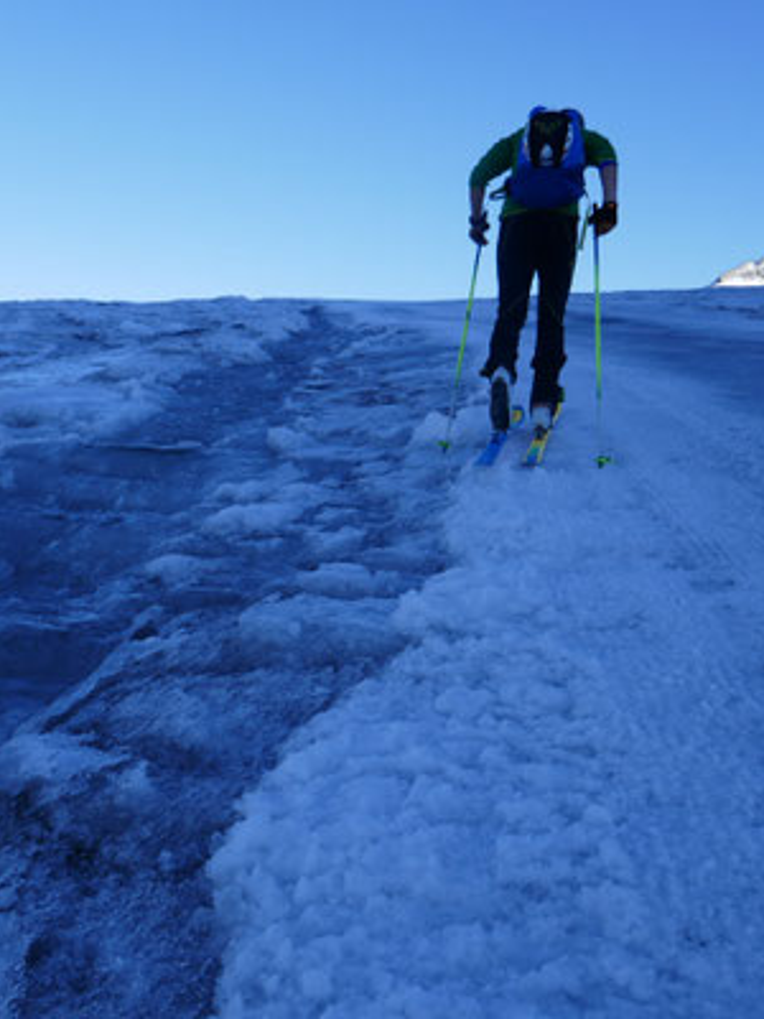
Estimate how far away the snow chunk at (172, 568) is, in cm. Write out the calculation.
Opposite edges: (143, 566), (208, 571)
Actual size ≈ 23.1 cm
Size in the image = √((208 − 143)² + (571 − 566)²) = 65 px
Focal length ≈ 780 px
Distance = focal length × actual size ÷ size in the image = 780 × 23.1 ÷ 65 = 277.2 cm
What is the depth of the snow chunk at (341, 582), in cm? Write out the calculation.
Opposite edges: (296, 580), (375, 580)
Actual size ≈ 24.0 cm
Size in the image = 375 − 296 = 79 px
Distance = focal length × actual size ÷ size in the image = 780 × 24.0 ÷ 79 = 237.0 cm
